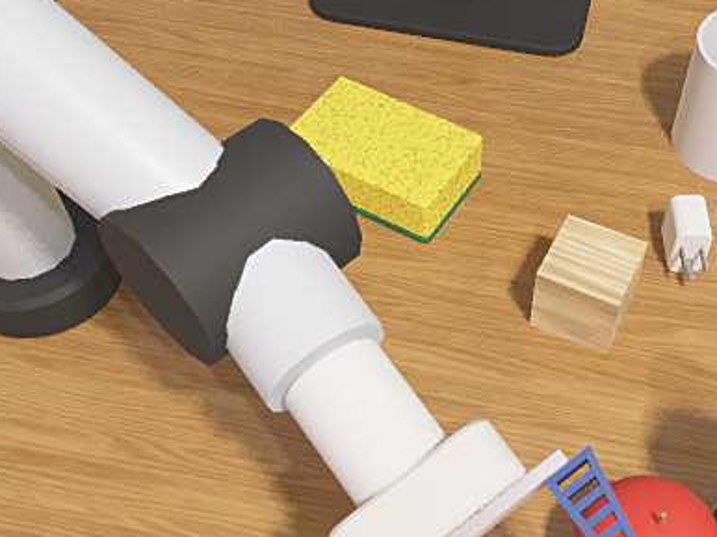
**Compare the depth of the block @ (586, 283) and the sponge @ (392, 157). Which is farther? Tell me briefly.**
Probably the sponge.

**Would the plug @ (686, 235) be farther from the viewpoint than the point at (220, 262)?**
Yes

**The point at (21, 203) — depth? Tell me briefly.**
Estimated at 53cm.

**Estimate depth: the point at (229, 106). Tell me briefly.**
Estimated at 70cm.

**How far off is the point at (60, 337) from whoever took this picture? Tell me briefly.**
It's about 58cm away.

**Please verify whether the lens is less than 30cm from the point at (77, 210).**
No

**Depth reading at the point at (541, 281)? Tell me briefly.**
Looks like 52cm.

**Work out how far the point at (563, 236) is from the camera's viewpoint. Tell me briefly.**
Its depth is about 53cm.

